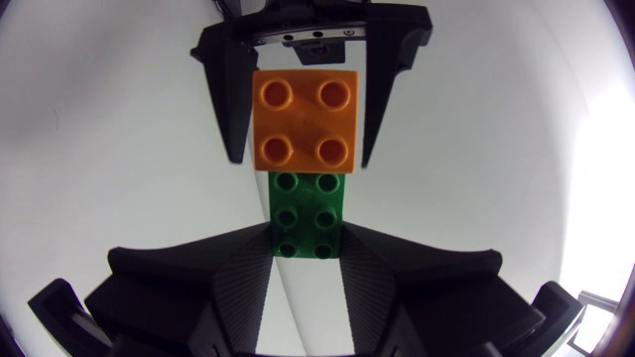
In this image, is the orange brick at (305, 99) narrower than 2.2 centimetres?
No
